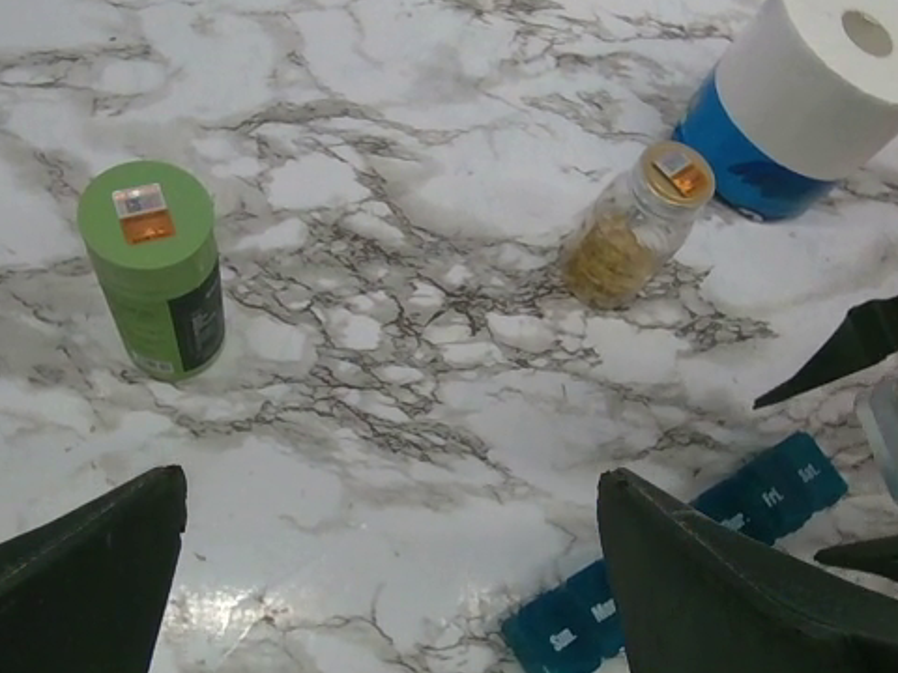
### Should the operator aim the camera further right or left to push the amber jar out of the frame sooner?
left

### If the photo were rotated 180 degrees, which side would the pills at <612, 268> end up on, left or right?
left

